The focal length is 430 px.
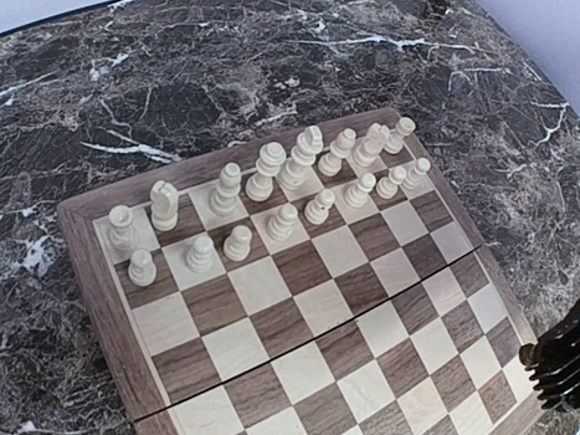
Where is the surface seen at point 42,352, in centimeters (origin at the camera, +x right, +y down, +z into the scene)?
(-15.0, 8.1, 22.0)

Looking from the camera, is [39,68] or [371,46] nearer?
[39,68]

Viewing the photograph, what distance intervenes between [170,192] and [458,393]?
226 millimetres

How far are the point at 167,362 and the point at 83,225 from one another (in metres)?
0.10

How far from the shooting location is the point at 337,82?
400 mm

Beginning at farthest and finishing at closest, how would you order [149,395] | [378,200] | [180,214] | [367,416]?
[378,200] > [180,214] > [367,416] > [149,395]

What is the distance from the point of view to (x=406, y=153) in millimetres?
344

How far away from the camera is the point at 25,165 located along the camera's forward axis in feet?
0.90

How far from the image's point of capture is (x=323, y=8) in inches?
18.16

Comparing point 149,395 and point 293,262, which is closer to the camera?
point 149,395

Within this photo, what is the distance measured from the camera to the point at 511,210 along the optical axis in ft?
1.28

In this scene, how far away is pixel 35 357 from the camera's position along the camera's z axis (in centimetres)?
21.7

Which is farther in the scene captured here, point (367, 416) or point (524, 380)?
point (524, 380)

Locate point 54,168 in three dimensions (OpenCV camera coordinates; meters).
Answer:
(-0.172, -0.039, 0.279)

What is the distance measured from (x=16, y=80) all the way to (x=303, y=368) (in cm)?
32.9

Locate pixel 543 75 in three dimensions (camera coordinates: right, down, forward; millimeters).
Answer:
(398, -226, 565)

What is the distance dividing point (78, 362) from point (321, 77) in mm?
321

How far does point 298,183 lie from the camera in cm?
28.9

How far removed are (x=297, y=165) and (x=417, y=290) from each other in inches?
4.66

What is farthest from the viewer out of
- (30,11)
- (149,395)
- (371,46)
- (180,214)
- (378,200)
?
(371,46)

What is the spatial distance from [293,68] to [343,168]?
13.4 cm

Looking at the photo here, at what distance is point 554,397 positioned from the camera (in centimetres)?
14.7

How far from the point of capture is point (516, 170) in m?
0.42
